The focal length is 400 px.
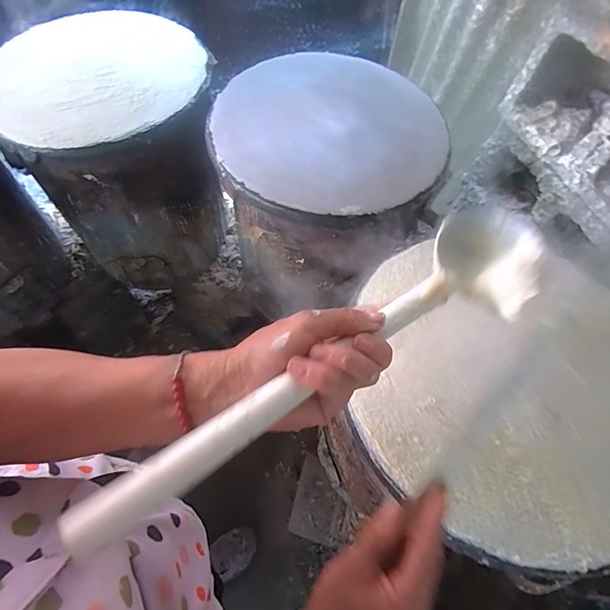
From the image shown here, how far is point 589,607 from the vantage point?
1011mm

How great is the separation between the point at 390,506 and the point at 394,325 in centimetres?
14.4

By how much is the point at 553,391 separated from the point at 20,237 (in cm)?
97.0

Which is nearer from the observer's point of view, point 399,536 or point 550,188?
point 399,536

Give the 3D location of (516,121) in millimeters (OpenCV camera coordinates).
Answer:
(386, -337, 730)

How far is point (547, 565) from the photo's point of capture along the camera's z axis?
1.269 feet

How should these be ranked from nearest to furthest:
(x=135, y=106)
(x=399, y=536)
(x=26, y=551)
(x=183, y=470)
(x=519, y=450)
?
1. (x=183, y=470)
2. (x=26, y=551)
3. (x=399, y=536)
4. (x=519, y=450)
5. (x=135, y=106)

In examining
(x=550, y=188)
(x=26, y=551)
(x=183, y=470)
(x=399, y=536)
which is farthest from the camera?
(x=550, y=188)

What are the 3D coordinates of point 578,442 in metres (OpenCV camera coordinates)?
(0.276, 0.139, 0.420)

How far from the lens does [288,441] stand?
1.176 m

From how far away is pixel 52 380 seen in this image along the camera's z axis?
0.811ft

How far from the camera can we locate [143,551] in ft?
1.061

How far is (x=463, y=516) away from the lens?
40.0 centimetres

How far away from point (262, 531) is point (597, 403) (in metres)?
0.975

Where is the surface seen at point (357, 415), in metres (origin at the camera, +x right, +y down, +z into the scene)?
(0.056, 0.120, 0.440)

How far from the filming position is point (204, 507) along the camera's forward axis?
3.641 feet

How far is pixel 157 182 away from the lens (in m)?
0.713

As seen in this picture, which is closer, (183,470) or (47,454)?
(183,470)

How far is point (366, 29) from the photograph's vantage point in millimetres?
1398

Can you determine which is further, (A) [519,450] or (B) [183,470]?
(A) [519,450]

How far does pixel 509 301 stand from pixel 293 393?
0.202 m

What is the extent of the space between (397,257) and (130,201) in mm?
493

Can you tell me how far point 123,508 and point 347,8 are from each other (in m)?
1.642
